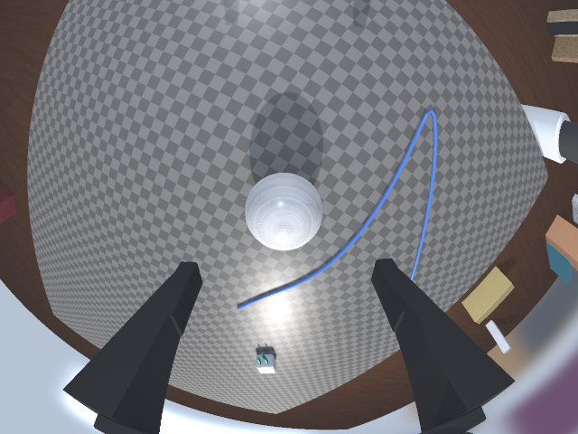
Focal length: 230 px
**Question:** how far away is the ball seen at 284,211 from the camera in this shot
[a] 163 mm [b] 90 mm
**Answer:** a

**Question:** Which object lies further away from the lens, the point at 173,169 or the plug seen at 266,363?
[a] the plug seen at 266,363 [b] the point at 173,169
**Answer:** a

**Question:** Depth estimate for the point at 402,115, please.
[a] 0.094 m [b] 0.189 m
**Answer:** b

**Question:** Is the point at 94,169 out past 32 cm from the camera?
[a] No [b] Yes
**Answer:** a

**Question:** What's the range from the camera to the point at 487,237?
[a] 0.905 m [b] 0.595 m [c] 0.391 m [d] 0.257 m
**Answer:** d

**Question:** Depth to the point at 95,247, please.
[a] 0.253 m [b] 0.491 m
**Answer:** a

